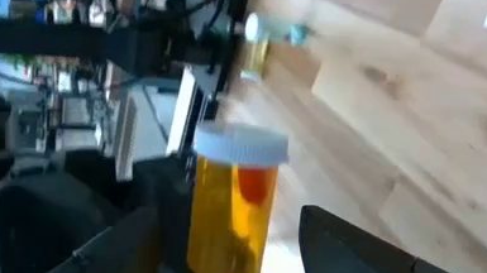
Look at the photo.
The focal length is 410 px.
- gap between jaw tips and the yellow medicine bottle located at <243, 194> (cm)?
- 0.8 centimeters
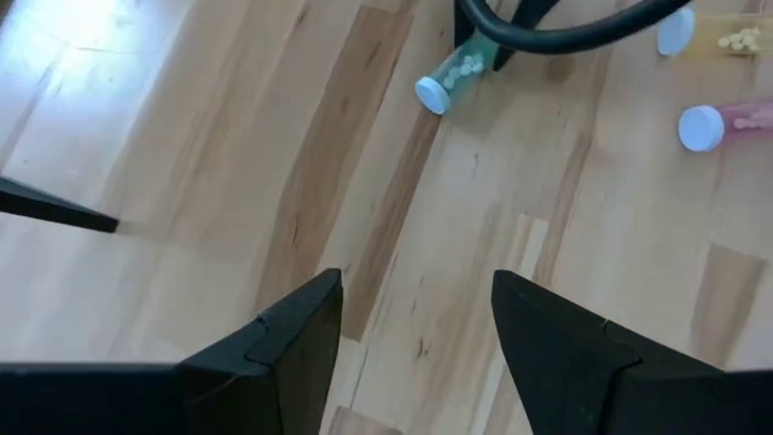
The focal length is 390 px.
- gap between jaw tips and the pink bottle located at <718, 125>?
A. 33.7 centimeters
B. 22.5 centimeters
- B
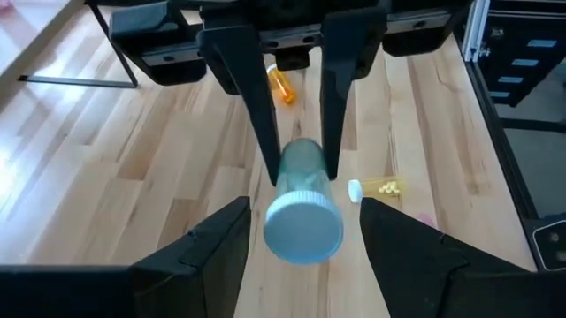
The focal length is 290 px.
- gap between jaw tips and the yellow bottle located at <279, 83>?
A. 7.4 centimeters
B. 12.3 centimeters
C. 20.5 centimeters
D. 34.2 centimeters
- D
